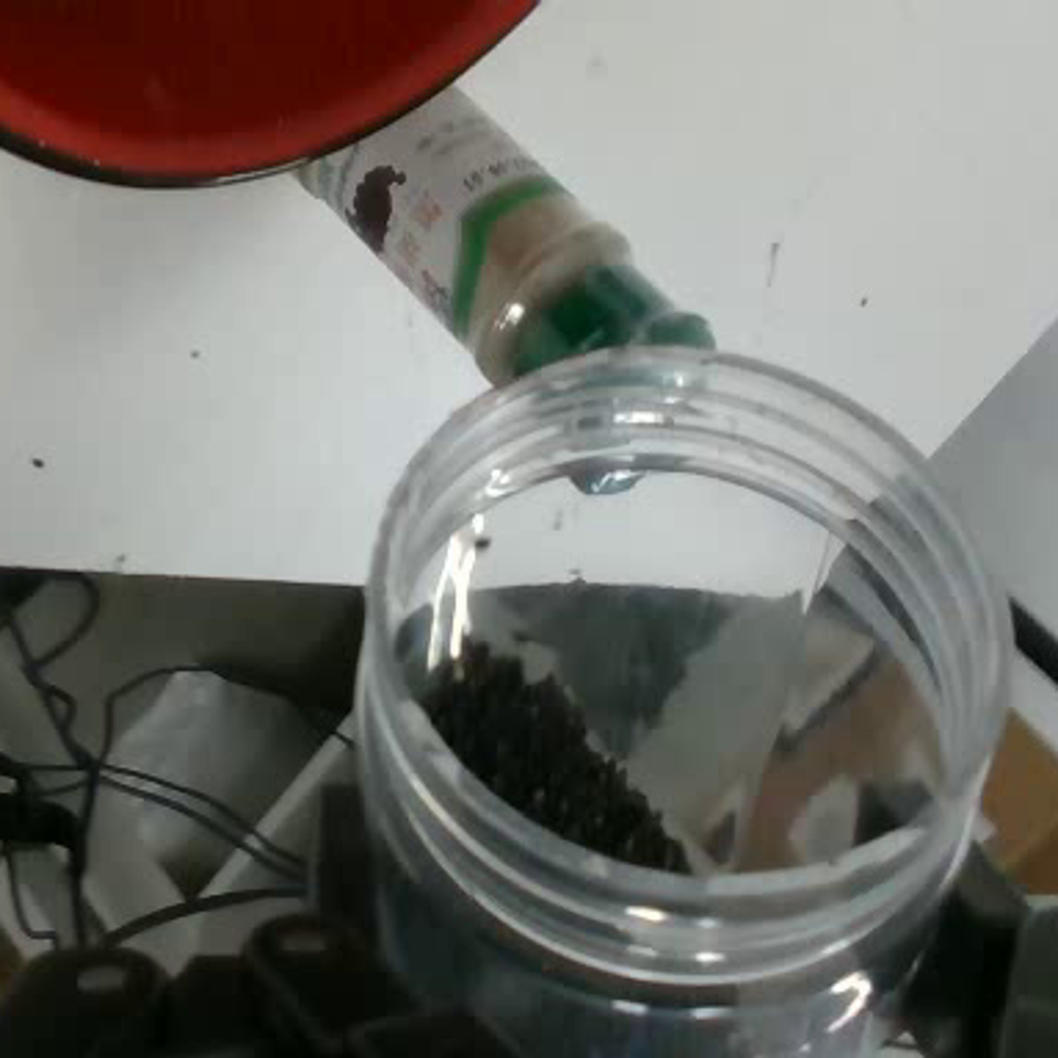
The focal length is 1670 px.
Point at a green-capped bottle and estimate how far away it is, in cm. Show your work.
Pixel: (517, 233)
Edges: (440, 319), (569, 194)
Apparent size = sqrt((569 - 440)^2 + (319 - 194)^2) = 180 px
True size: about 3.4 cm
Depth = focal length * true size / apparent size = 1670 * 3.4 / 180 = 31.5 cm
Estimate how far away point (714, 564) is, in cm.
18.9
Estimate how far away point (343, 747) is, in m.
1.406
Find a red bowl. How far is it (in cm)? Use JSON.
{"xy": [172, 70], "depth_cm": 26.5}
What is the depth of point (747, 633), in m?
0.189
